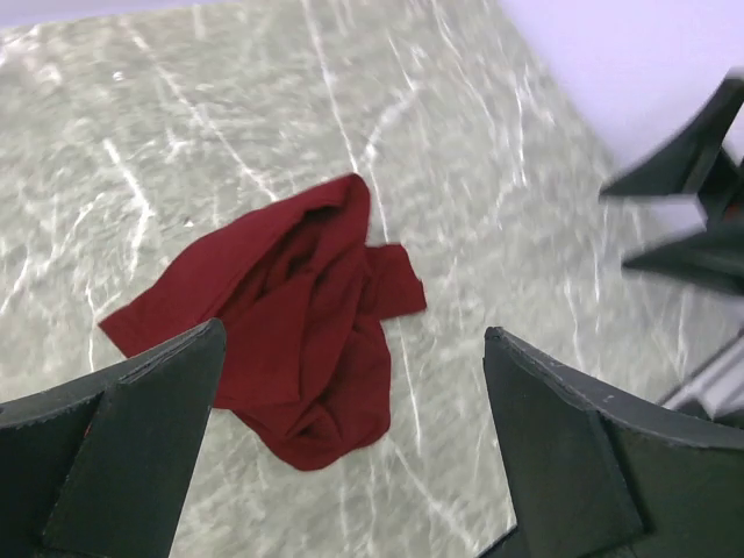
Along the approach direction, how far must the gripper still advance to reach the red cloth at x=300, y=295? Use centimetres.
Around 13.1 centimetres.
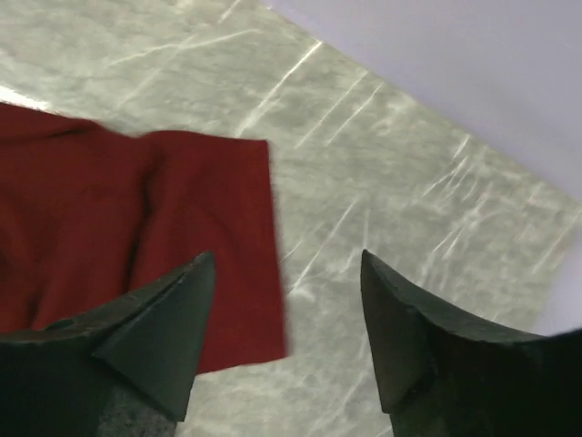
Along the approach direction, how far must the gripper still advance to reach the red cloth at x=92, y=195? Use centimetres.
Around 9.4 centimetres.
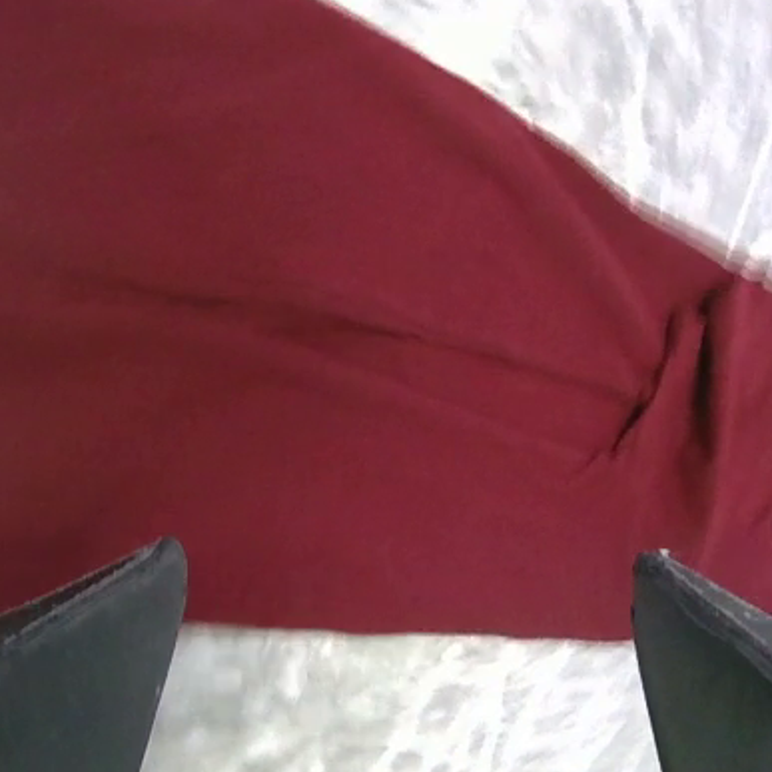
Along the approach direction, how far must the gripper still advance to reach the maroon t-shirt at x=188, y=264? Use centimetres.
Around 13.8 centimetres.
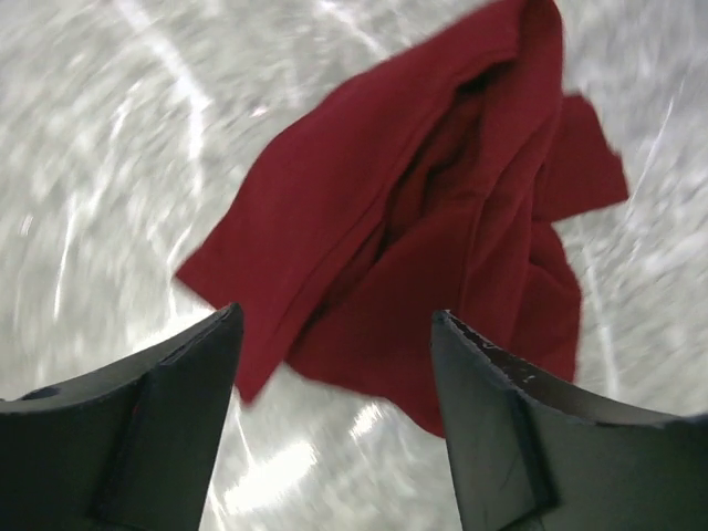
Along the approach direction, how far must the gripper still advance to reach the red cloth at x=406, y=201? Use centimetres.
Around 7.2 centimetres.
